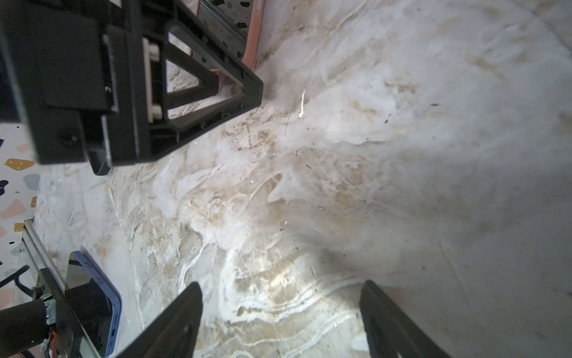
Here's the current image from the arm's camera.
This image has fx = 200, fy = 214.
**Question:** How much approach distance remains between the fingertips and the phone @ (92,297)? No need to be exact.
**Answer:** Looks like 11 centimetres.

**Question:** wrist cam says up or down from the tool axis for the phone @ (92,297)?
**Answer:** That's a move down.

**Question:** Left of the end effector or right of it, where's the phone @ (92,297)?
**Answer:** Left!

